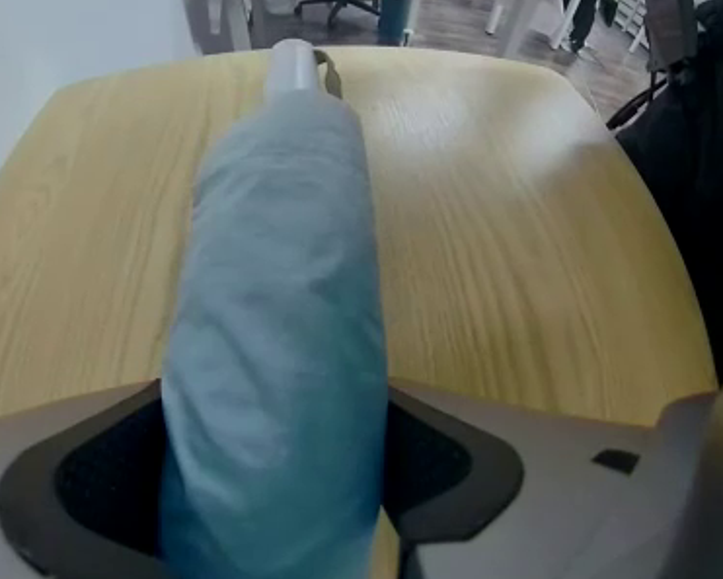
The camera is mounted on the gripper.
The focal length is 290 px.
Please determine whether the spot at pixel (x=529, y=227) is closer to the camera than the spot at pixel (x=69, y=273).
No.

How do the spot at pixel (x=486, y=125) and the spot at pixel (x=225, y=112) compare, which is closer to the camera?
spot at pixel (x=225, y=112)

Tell me the distance from the viewpoint to the spot at pixel (x=78, y=166). In meters, please. No need to be exact.
0.15

Please tell me the depth of the spot at pixel (x=152, y=369) as seen from the camera. In meters, please. No need to be exact.
0.12

